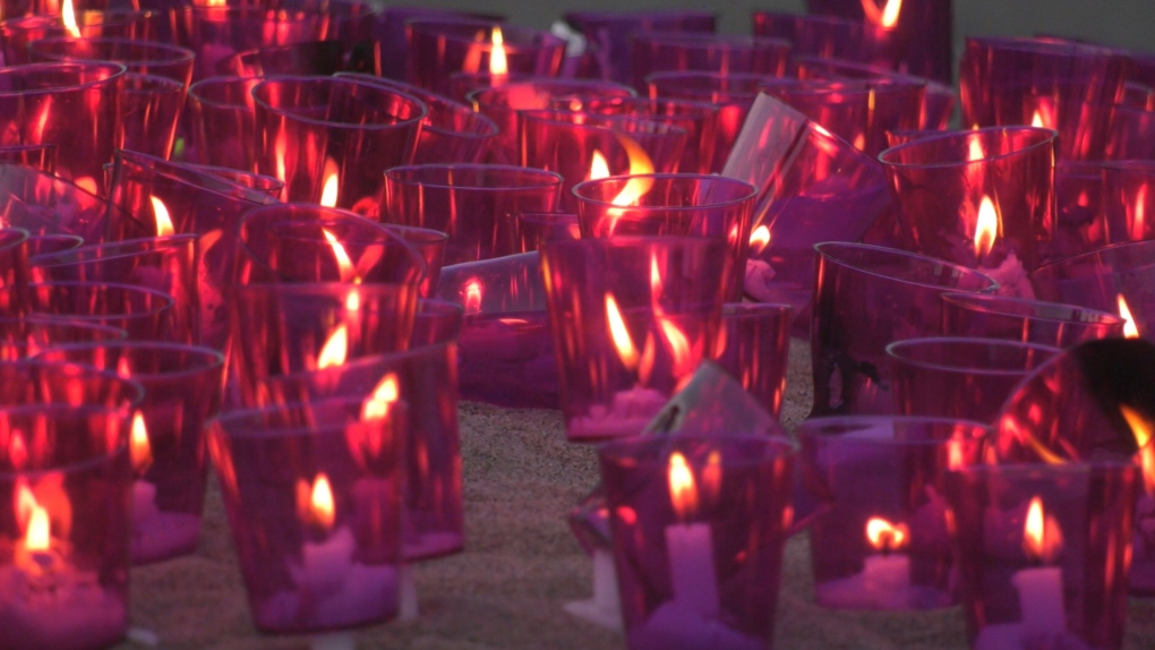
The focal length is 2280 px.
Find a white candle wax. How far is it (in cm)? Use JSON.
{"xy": [693, 569], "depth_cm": 72.7}
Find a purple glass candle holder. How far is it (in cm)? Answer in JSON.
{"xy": [314, 511], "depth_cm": 71.9}
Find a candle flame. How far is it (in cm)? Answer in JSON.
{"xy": [621, 334], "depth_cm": 84.4}
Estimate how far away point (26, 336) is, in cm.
83.2
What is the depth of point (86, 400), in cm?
77.8
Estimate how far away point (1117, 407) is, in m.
0.843
